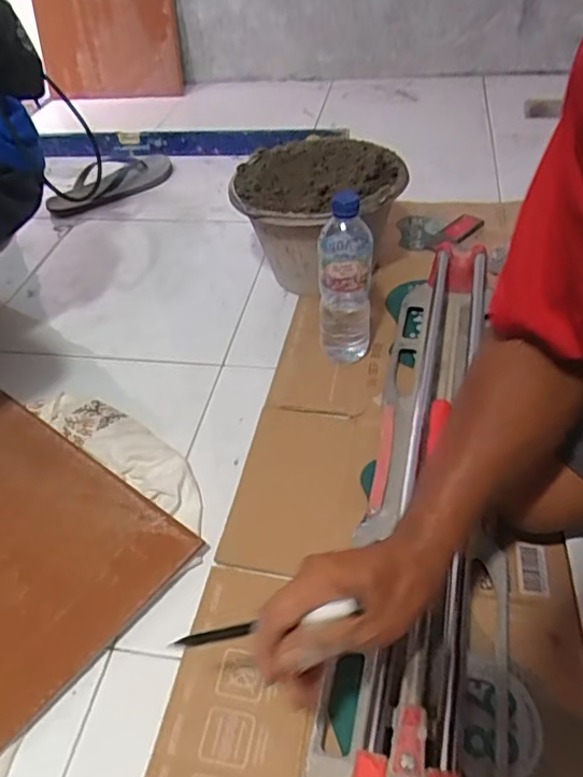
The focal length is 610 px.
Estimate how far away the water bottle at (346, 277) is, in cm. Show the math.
Endpoints: (345, 190), (345, 363)
Actual size: about 21.6 cm
Size in the image = 363 - 190 = 173 px
Distance from the camera = focal length * actual size / size in the image = 610 * 21.6 / 173 = 76.2 cm
